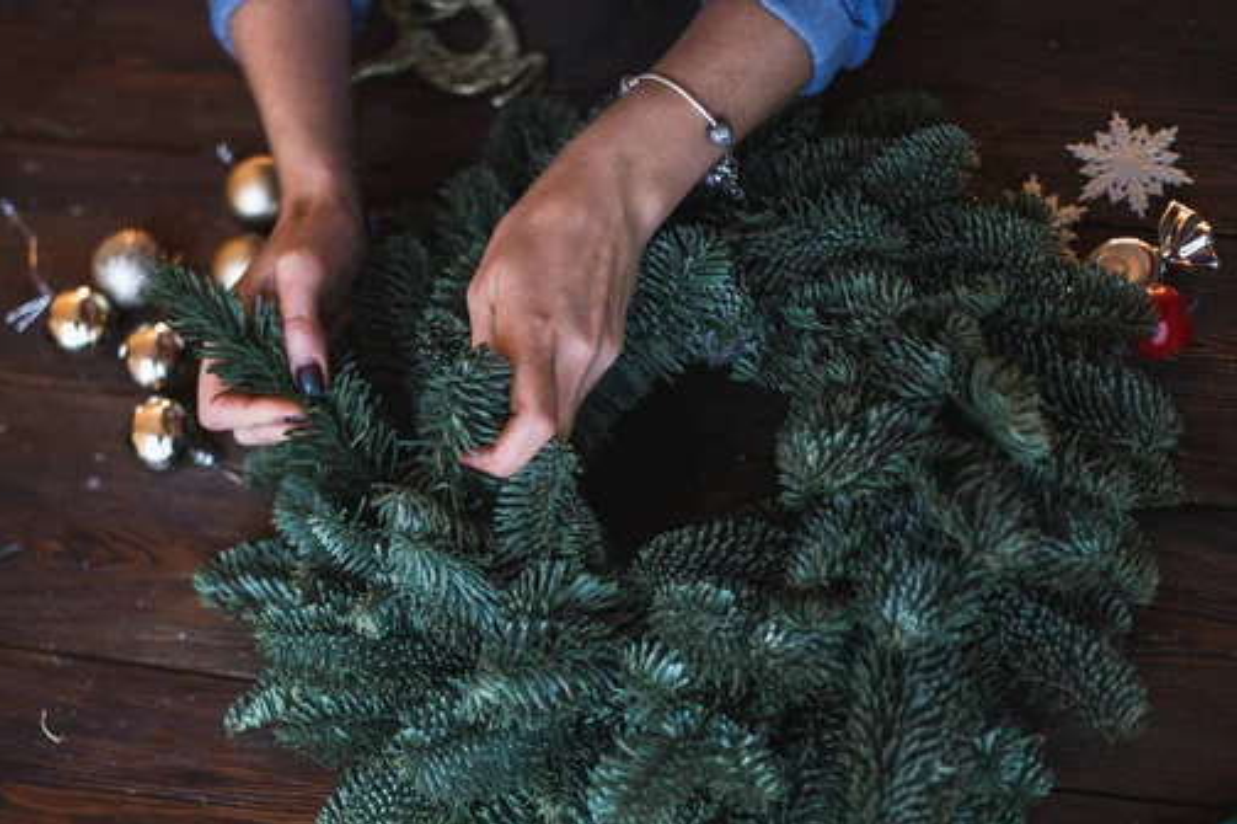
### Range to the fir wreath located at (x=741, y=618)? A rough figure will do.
624 mm.

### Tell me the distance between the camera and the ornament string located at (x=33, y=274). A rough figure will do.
886 mm.

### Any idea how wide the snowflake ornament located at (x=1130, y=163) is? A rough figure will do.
48 mm.

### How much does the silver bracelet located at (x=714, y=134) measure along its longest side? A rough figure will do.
61 mm.

